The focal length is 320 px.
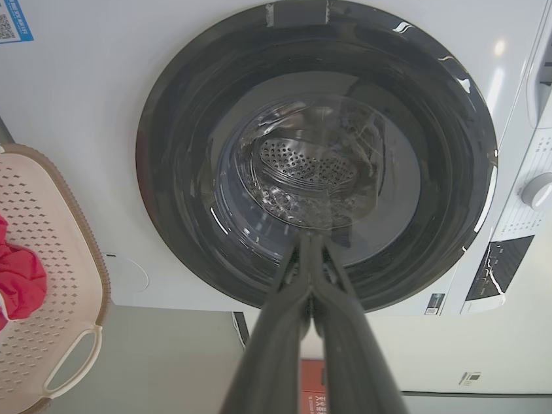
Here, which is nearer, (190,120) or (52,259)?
(190,120)

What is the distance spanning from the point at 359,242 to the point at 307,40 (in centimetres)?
33.2

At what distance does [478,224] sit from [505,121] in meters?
0.152

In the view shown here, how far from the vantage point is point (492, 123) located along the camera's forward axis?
0.370 metres

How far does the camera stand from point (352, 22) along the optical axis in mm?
323

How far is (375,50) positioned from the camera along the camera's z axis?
1.075ft

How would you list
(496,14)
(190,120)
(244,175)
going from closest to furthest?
(496,14)
(190,120)
(244,175)

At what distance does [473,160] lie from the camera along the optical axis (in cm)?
38.9

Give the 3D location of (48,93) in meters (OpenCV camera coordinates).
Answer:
(-0.322, -0.162, 0.473)

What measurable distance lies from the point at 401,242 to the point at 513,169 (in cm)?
19.4

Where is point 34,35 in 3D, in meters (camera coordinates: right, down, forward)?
(-0.313, -0.223, 0.427)

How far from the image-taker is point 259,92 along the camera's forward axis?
0.401 metres

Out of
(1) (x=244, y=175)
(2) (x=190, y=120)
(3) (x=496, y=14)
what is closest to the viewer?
(3) (x=496, y=14)

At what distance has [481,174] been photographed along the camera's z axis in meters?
0.400

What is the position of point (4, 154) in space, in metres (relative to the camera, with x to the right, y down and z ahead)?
(-0.325, -0.064, 0.406)

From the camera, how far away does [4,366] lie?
47.1cm

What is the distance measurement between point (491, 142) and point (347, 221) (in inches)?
9.87

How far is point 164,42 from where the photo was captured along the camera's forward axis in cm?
39.8

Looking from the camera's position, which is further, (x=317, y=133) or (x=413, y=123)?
(x=317, y=133)

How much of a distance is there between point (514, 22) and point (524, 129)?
14.1 cm

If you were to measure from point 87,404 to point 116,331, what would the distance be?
15.2 centimetres

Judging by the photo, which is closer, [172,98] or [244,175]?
[172,98]

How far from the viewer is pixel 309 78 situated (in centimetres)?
37.8
